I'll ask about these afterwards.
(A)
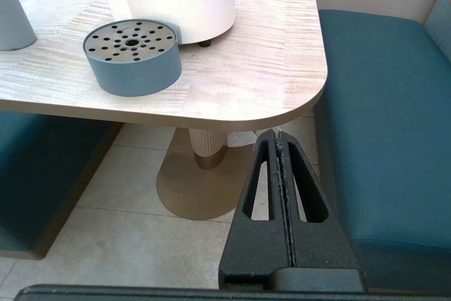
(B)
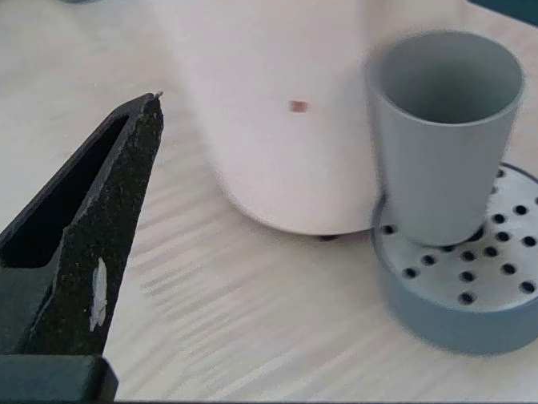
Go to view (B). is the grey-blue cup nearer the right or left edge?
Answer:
right
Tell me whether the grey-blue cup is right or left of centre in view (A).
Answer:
left
